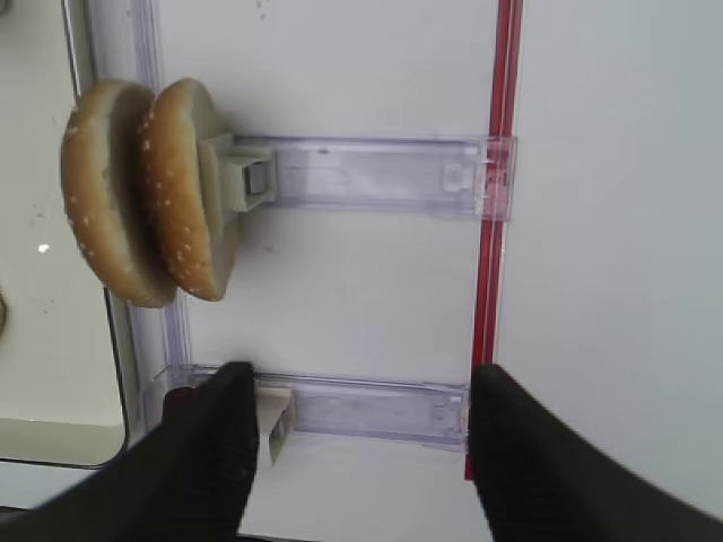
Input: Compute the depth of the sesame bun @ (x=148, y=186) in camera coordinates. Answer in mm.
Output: Approx. 196 millimeters
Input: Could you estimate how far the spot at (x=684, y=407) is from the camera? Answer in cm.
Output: Approx. 27.6 centimeters
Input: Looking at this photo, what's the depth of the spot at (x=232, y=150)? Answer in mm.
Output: Approx. 251 millimeters
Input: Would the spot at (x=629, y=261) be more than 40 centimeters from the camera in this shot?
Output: No
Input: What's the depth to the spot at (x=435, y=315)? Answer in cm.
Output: Approx. 27.8 centimeters
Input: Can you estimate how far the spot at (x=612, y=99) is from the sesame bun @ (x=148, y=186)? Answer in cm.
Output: Approx. 19.2 centimeters
